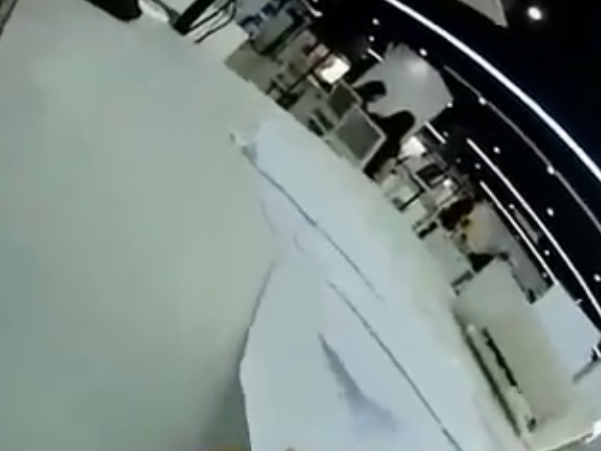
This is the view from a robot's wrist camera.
Tell me the distance from the viewpoint to the spot at (156, 54).
1. 0.69 m
2. 0.22 m
3. 0.39 m
3
What's the depth of the spot at (189, 135) in this frame?
1. 0.29 m
2. 0.14 m
1
Which is farther from the spot the photo was taken from, the spot at (333, 359) or the spot at (191, 421)?
1. the spot at (333, 359)
2. the spot at (191, 421)
1
Are the camera and the spot at (371, 430) separated by more than 0.4 m?
1. Yes
2. No
2
